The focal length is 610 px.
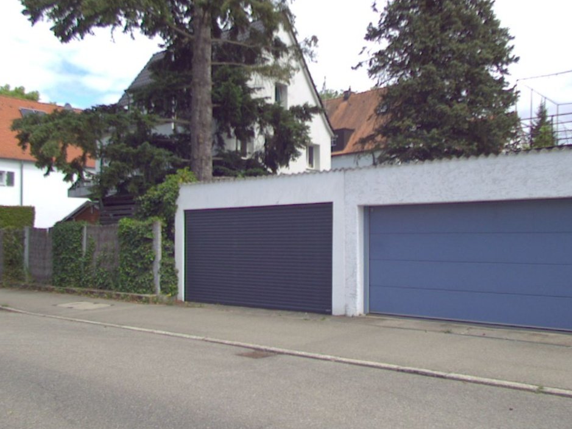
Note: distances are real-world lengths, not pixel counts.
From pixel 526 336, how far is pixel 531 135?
10.4 meters

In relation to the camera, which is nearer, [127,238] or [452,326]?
[452,326]

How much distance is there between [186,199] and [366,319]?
19.3 ft

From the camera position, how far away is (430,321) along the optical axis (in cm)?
1159

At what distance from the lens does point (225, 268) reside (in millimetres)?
14795

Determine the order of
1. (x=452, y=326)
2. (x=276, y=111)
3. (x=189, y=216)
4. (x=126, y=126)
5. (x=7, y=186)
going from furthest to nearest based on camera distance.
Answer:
(x=7, y=186)
(x=276, y=111)
(x=126, y=126)
(x=189, y=216)
(x=452, y=326)

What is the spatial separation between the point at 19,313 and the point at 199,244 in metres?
4.87

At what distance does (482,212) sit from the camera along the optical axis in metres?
11.0

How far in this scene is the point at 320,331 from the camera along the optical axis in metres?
11.1

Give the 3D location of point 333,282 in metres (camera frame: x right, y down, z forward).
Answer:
(0.98, 1.38, 12.64)

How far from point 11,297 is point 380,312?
12557 millimetres

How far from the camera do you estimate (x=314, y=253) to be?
13118 mm

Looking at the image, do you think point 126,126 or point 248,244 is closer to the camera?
point 248,244

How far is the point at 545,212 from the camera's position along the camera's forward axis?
1037 centimetres

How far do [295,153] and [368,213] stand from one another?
30.3 ft

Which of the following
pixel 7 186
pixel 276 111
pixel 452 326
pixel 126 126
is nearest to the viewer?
pixel 452 326

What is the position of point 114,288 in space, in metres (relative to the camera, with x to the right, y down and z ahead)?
(-4.76, 1.99, 16.70)

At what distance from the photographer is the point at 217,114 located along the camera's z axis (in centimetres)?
2208

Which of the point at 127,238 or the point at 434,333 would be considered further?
the point at 127,238

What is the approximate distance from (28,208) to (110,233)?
26.6m

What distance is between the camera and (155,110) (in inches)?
932

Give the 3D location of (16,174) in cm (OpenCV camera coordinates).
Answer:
(-1788, -256, 4002)

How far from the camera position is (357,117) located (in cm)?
4298
